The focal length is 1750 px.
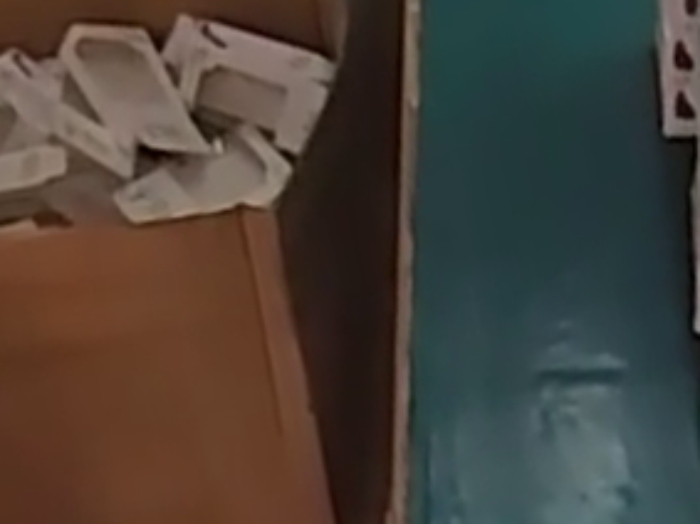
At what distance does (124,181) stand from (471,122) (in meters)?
0.68

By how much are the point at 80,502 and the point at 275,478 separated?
209mm

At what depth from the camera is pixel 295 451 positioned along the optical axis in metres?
1.66

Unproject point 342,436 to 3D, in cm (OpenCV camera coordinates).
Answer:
(-0.7, 16.6, 167.2)

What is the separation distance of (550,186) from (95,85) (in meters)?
0.89

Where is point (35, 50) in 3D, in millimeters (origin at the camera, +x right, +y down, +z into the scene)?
(-334, -226, 1883)

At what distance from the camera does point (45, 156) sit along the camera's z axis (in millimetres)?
1782

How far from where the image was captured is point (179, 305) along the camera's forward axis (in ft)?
5.14

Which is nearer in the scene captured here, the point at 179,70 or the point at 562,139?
the point at 562,139

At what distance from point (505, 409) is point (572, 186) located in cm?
22.4

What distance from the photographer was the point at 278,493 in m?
1.69

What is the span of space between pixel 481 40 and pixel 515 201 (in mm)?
199

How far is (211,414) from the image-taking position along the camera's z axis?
5.450 ft

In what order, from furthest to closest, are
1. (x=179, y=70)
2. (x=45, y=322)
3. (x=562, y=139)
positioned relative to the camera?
(x=179, y=70), (x=45, y=322), (x=562, y=139)

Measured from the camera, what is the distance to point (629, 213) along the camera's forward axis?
100.6cm

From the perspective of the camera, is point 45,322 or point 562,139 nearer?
point 562,139

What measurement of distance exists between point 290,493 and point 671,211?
777mm

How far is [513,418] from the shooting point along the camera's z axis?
860 mm

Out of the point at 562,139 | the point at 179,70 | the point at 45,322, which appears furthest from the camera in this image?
the point at 179,70

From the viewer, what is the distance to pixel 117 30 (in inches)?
73.92

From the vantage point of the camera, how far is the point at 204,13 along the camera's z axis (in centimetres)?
181.6

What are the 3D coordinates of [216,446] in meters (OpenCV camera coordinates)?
(-0.126, 0.175, 1.679)
